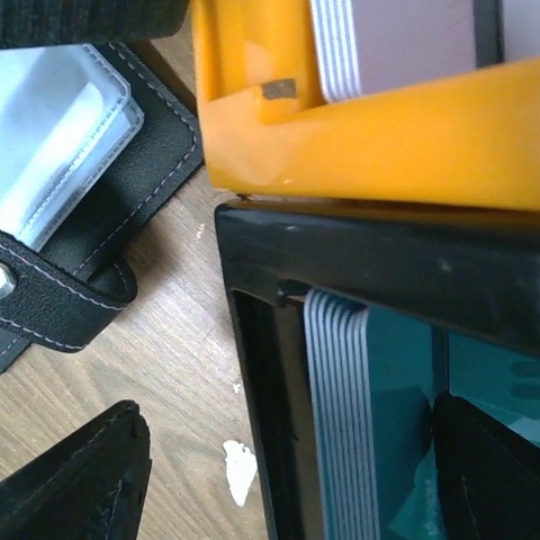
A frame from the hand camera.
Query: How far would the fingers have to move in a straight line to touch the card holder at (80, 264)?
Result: Right now, the card holder at (80, 264) is 0.07 m from the gripper tips.
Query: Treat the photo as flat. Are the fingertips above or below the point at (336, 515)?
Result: The fingertips appear above the point at (336, 515) in the photo.
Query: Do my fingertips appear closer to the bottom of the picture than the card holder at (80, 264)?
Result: Yes.
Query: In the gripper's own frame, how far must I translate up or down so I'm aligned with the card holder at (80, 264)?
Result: In the gripper's frame, the vertical correction needed to align with the card holder at (80, 264) is 0.02 m up.
